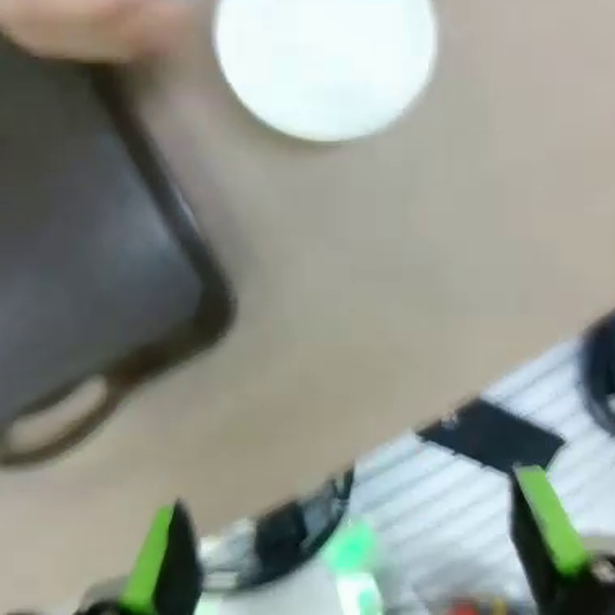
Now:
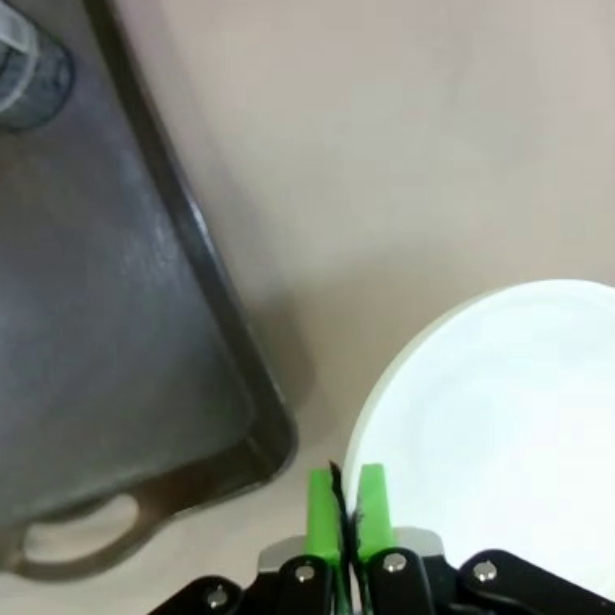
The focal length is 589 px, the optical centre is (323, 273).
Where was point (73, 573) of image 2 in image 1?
[49, 453]
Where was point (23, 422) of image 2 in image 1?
[1, 322]
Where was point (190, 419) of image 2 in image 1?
[144, 299]
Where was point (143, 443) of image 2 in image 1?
[105, 327]
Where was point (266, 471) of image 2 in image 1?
[211, 334]
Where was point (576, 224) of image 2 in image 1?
[469, 99]
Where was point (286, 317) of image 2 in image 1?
[218, 198]
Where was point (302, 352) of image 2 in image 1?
[235, 229]
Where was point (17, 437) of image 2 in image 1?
out of view
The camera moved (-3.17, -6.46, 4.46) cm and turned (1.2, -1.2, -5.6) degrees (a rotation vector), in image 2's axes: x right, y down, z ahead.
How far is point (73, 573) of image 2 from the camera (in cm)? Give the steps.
In image 1: (49, 453)
Lens distortion: too large to triangulate
Depth: about 27.3 cm
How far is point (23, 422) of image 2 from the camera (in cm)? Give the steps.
In image 1: (1, 322)
Lens distortion: too large to triangulate
Depth: about 29.0 cm
